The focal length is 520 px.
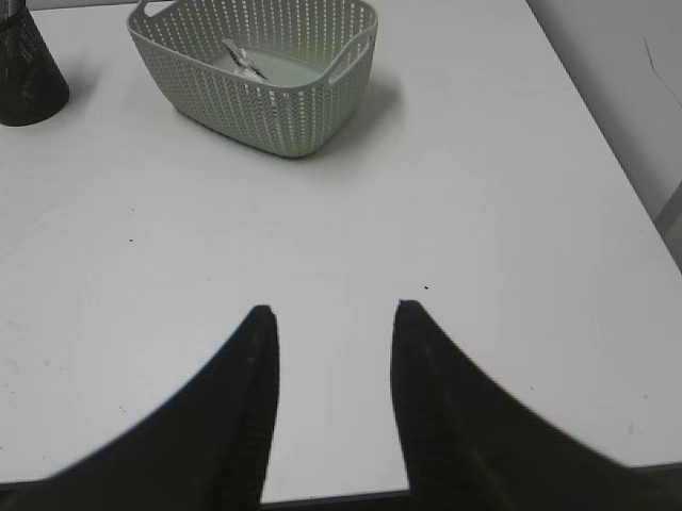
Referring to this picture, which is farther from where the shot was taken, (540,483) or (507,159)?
(507,159)

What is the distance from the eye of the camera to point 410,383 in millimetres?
99

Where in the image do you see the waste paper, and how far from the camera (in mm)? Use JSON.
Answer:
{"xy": [243, 60], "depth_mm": 528}

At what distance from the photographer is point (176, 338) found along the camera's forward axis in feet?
1.228

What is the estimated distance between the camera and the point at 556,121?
1.634ft

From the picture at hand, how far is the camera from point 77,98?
547 millimetres

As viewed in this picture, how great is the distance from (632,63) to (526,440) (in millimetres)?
500

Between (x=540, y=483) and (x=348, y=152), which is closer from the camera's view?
(x=540, y=483)

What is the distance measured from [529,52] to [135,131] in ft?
1.366

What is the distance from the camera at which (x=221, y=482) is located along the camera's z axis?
64mm

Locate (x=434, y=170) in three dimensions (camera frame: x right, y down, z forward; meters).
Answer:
(0.081, -0.058, 0.465)

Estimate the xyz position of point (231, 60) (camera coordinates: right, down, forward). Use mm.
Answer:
(-119, -188, 559)

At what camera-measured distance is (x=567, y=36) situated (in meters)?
0.583

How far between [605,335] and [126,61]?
0.544 m

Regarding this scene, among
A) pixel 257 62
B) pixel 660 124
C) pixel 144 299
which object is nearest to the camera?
pixel 144 299

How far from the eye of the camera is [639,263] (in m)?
0.399

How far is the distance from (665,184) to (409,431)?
42.8cm

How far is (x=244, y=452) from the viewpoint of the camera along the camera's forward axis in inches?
3.21
